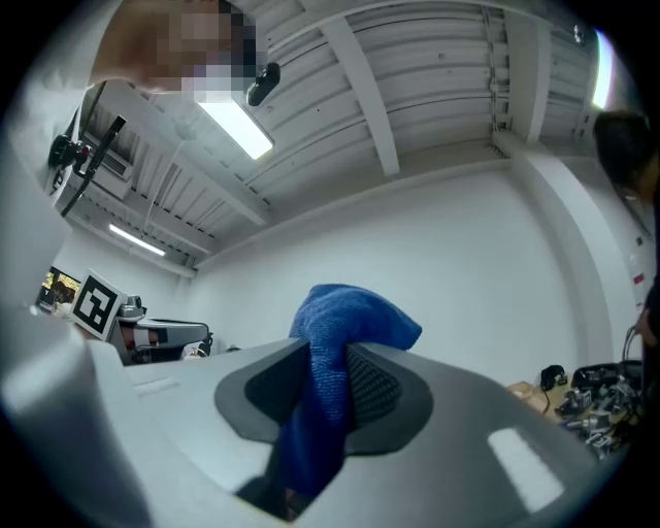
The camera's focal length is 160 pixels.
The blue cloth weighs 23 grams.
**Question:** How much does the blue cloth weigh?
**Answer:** 23 grams

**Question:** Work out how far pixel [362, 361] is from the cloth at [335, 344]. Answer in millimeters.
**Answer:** 23 millimetres

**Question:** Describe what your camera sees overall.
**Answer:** A blue cloth is held between dark gripper fingers in the middle of the view. Behind it is a room with a plain white wall, a ceiling with beams and bright lights, and a black-and-white square marker on the left. A dark-haired person is partly visible at the right edge, with a pile of dark equipment below.

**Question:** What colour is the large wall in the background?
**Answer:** White

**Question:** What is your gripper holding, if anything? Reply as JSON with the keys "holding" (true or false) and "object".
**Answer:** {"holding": true, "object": "blue cloth"}

